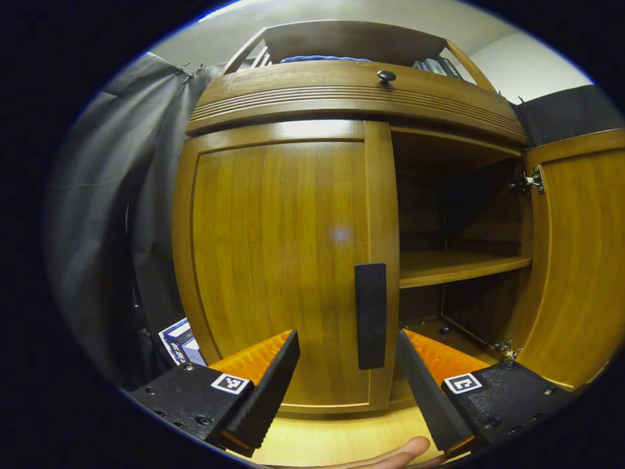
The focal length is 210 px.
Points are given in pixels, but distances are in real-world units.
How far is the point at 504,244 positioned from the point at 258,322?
0.436m

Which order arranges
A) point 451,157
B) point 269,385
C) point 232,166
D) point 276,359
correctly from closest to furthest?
point 269,385 < point 276,359 < point 232,166 < point 451,157

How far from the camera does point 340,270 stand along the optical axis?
20.6 cm

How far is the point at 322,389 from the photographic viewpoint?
21.1 cm

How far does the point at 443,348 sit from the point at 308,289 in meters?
0.145

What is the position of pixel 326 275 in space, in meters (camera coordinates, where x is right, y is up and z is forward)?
(0.014, -0.047, 0.207)

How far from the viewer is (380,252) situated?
0.659 feet

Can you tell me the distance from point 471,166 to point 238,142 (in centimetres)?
41.9

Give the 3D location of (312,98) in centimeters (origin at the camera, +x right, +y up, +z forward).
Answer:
(-0.8, 18.7, 20.4)

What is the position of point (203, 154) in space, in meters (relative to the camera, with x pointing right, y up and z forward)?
(-0.138, 0.108, 0.213)

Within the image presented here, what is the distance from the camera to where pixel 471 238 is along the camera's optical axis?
38.5cm

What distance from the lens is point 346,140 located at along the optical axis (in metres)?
0.206

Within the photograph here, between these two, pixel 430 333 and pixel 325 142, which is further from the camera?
pixel 430 333

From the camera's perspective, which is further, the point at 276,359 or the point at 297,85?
the point at 297,85

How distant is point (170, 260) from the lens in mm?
554

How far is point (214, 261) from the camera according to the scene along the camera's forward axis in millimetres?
214

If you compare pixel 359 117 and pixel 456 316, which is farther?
pixel 456 316

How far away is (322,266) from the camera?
8.18 inches

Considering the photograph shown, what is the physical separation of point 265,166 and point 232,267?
127 millimetres

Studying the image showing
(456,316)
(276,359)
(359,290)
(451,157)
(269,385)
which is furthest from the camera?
(456,316)

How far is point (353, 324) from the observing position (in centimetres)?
20.4

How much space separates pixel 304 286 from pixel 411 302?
50.2 centimetres

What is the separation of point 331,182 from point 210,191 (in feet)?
0.447
